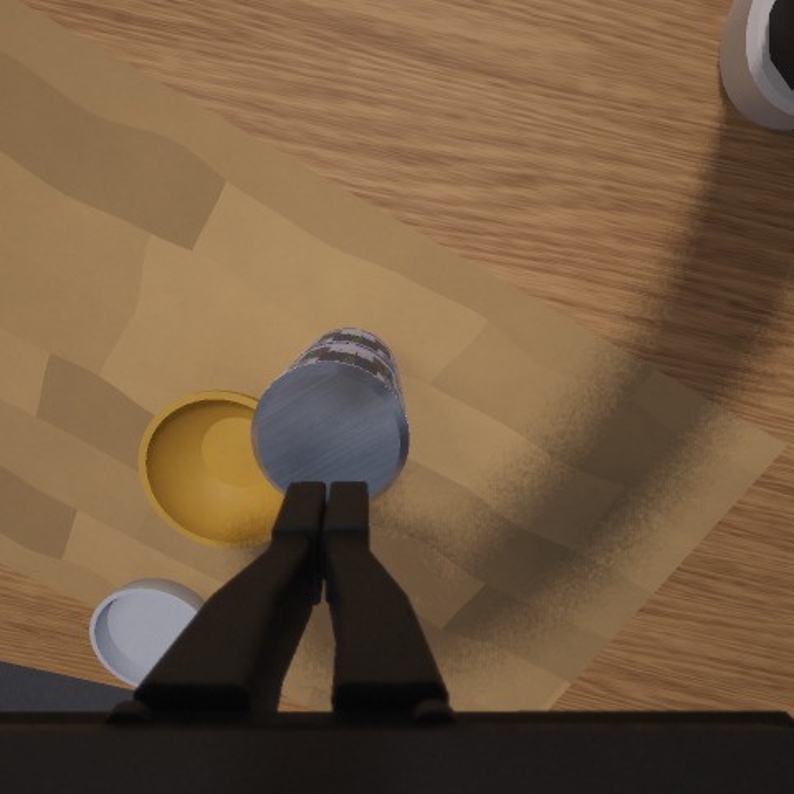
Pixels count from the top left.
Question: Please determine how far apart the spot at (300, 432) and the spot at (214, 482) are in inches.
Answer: 7

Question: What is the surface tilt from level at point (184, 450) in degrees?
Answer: 44

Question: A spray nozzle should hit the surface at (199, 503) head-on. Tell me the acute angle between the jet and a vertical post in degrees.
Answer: 52

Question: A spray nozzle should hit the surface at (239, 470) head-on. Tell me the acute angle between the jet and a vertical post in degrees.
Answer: 0

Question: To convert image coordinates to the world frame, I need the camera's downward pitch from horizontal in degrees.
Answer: 74

